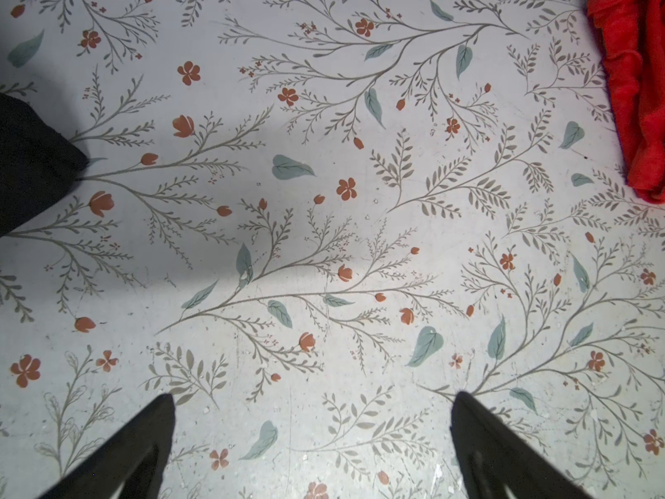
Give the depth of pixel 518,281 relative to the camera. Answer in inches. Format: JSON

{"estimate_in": 9}

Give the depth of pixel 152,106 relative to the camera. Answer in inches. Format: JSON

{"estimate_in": 8}

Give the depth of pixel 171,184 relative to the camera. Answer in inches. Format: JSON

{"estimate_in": 7}

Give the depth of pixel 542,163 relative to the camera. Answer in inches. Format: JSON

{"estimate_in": 10}

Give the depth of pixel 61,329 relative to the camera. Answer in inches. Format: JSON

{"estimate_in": 6}

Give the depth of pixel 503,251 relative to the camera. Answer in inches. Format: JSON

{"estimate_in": 9}

